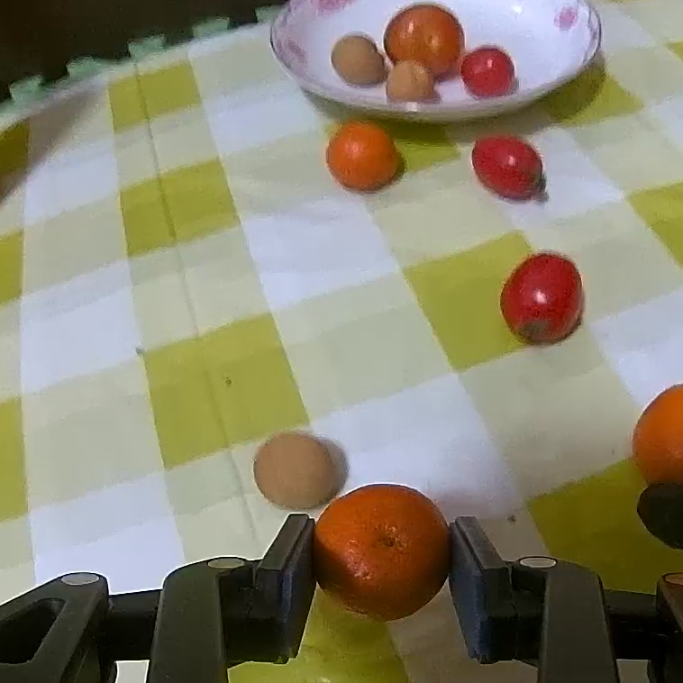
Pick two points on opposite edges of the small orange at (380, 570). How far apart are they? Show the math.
Actual size ≈ 3.0 cm
Edges: (380, 484), (380, 619)
Size in the image = 619 - 484 = 135 px
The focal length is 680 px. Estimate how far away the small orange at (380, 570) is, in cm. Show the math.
Depth = focal length * actual size / size in the image = 680 * 3.0 / 135 = 15.1 cm
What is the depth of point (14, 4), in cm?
35.2
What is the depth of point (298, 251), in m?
0.288
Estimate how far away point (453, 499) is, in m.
0.221
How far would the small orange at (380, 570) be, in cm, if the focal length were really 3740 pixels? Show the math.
Depth = focal length * actual size / size in the image = 3740 * 3.0 / 135 = 83.1 cm
